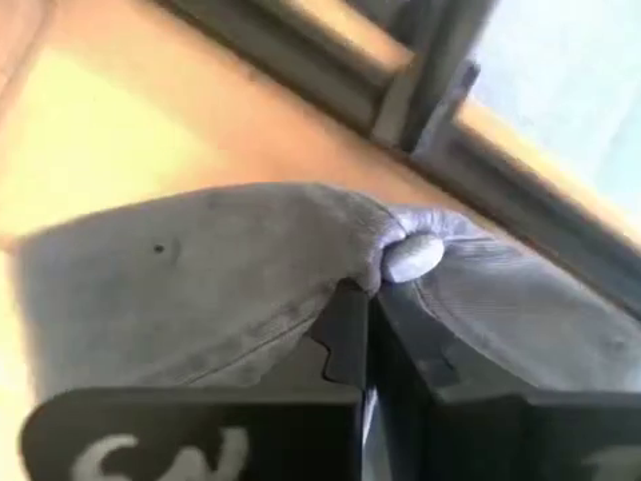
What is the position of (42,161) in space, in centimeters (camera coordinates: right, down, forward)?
(-9.6, -2.7, 14.8)

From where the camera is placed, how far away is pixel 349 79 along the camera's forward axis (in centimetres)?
14.7

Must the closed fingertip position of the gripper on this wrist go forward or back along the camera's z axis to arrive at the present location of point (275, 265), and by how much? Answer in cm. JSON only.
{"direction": "forward", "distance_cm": 2.3}

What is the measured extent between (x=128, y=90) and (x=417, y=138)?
103 millimetres

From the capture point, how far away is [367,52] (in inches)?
5.69

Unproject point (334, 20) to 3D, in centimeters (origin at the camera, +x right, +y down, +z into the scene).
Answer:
(0.5, -7.2, 14.1)

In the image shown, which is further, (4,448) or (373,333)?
(4,448)

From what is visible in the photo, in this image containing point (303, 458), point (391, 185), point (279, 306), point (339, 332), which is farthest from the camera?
point (391, 185)

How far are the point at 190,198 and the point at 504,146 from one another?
0.373ft

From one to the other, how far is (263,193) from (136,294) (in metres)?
0.052

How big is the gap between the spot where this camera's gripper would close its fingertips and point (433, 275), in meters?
0.034

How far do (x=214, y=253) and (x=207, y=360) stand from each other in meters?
0.033

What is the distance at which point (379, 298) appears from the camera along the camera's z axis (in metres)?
0.094

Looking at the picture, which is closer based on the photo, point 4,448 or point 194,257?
point 194,257

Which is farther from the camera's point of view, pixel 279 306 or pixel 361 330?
pixel 279 306

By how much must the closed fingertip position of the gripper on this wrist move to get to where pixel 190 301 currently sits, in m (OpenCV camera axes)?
(-0.052, 0.001, 0.026)

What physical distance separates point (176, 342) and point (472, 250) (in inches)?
3.79

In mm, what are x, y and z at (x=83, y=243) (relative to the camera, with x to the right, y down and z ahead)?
(-78, 1, 142)

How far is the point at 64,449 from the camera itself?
0.116 ft

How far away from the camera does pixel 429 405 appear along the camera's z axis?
0.198 ft

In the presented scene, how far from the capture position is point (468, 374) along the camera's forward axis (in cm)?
6.3

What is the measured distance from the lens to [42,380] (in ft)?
0.491

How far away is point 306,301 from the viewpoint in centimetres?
13.0

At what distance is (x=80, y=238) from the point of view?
0.143 metres

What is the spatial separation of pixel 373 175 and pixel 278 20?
0.061 m

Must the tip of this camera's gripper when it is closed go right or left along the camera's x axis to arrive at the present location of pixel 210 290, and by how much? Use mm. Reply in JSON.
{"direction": "left", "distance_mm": 45}

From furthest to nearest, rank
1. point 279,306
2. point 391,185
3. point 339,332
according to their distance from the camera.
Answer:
point 391,185, point 279,306, point 339,332
